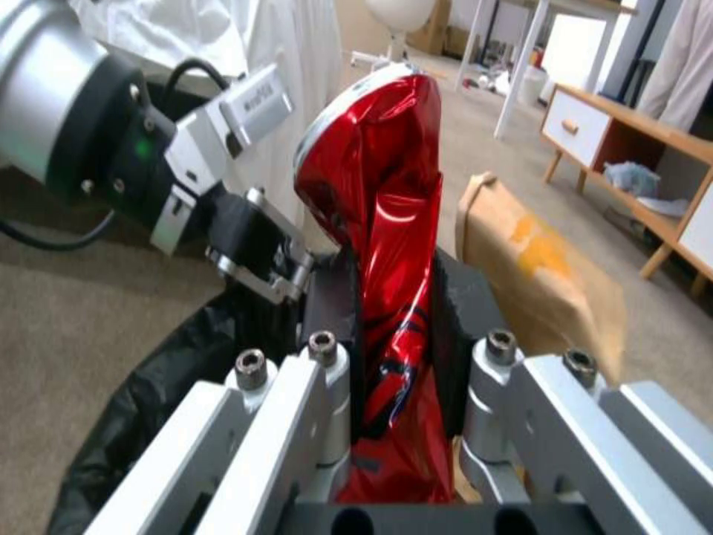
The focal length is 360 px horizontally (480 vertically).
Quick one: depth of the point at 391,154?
about 100mm
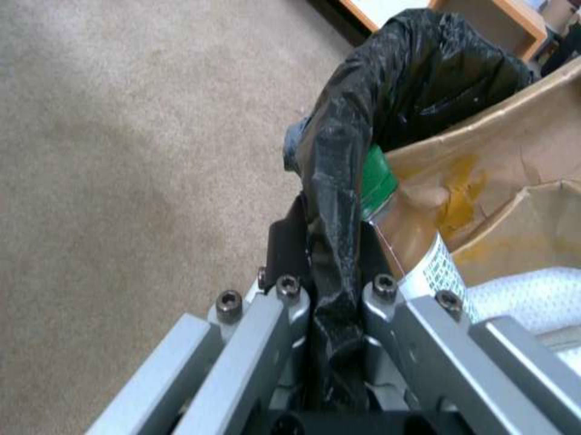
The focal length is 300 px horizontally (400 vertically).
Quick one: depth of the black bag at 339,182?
about 99mm
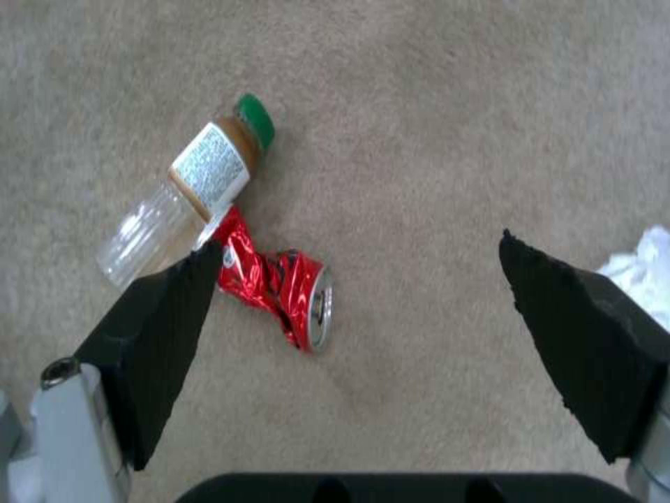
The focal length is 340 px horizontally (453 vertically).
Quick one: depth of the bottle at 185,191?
about 282mm
